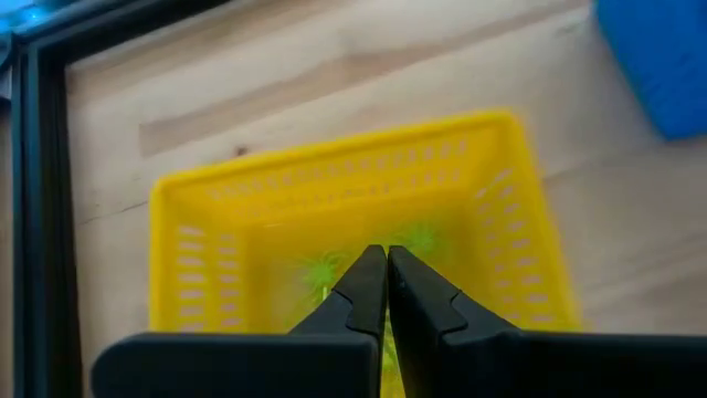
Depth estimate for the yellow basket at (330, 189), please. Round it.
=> 17 cm
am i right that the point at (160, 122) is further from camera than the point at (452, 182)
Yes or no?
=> Yes
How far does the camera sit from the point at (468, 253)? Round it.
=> 18 cm
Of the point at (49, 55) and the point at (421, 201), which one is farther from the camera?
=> The point at (49, 55)
